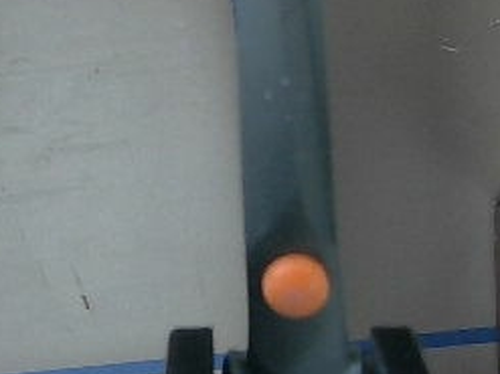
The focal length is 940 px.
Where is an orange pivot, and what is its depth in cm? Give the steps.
Pixel: (294, 282)
Endpoints: (260, 285), (330, 285)
Size in the image = 330 - 260 = 70 px
Physical size ≈ 1.1 cm
Distance from the camera = focal length * physical size / size in the image = 940 * 1.1 / 70 = 14.8 cm
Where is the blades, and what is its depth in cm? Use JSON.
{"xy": [278, 35], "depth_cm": 13.1}
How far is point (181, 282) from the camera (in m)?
0.52
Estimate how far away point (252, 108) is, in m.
0.14
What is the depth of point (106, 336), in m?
0.53
